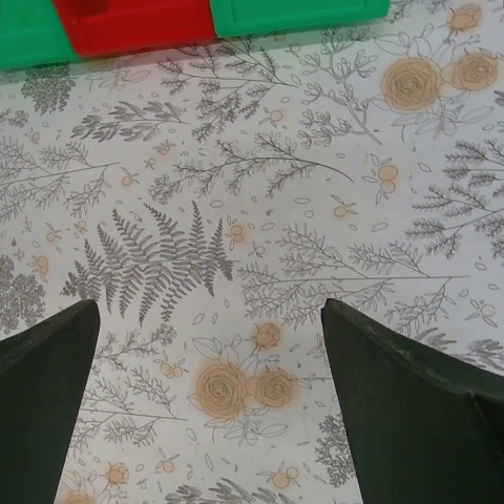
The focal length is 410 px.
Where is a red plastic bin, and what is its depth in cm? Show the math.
Pixel: (102, 26)
Edges: (64, 28), (213, 28)
Size in pixels = 213 - 64 = 149 px
Real size ~ 11.9 cm
Distance = focal length * real size / size in pixels = 410 * 11.9 / 149 = 32.7 cm
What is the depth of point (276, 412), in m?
0.307
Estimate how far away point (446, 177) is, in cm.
28.3
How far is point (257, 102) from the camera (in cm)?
32.4
